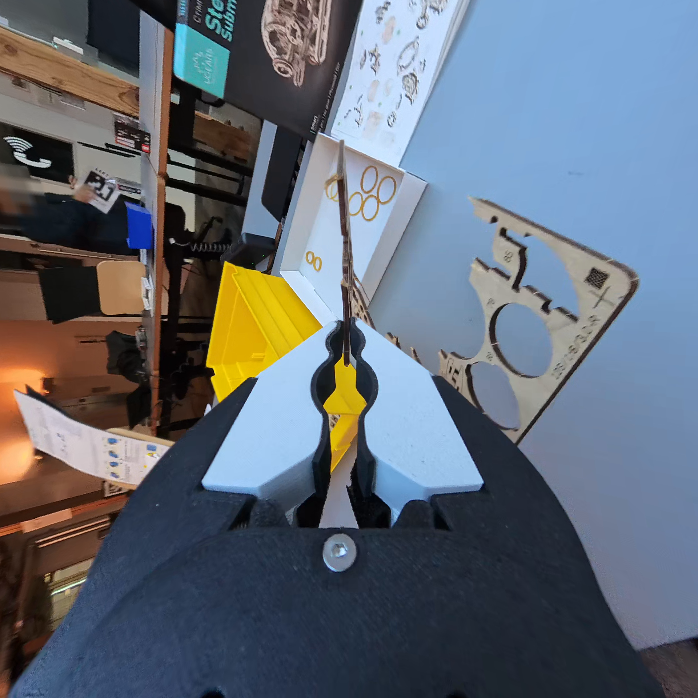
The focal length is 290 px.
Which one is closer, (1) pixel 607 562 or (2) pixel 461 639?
(2) pixel 461 639

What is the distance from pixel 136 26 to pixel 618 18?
2420mm

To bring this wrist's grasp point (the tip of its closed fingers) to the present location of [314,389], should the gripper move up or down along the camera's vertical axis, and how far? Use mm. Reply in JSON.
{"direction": "down", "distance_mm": 27}

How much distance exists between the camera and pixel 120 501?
13.669 ft

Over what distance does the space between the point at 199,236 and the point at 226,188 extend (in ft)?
1.959

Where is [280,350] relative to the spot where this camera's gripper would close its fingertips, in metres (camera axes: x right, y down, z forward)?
(-0.075, 0.016, 0.167)

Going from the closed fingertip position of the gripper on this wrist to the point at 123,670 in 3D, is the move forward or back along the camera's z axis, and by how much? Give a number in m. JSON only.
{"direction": "back", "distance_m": 0.114}

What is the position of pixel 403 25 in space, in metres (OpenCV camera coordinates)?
(0.052, -0.307, 0.278)

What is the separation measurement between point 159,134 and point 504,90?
5.262ft

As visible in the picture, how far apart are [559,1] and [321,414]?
12.19 inches

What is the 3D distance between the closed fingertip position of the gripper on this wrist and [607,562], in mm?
229

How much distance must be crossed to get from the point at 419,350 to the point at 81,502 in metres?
5.654

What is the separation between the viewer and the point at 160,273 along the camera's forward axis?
1.591m

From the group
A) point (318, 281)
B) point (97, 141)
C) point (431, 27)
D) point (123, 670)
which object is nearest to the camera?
point (123, 670)

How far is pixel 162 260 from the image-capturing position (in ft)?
5.149

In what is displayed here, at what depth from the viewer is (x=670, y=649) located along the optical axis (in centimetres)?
61.4

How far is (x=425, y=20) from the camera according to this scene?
25.9cm

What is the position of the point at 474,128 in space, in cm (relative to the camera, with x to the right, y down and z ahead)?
(10.4, -18.2, 24.1)

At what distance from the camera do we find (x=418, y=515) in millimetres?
58

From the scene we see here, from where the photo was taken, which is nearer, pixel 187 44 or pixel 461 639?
pixel 461 639

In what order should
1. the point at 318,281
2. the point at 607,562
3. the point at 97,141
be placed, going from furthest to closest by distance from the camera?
the point at 97,141 > the point at 318,281 > the point at 607,562

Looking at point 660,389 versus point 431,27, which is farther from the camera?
point 431,27

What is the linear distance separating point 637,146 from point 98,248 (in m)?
2.738

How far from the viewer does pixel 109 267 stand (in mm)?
1652

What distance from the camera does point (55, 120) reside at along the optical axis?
300.2 centimetres

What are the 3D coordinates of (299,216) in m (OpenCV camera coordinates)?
(-0.068, -0.184, 0.407)

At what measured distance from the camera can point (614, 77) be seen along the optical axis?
0.176 metres
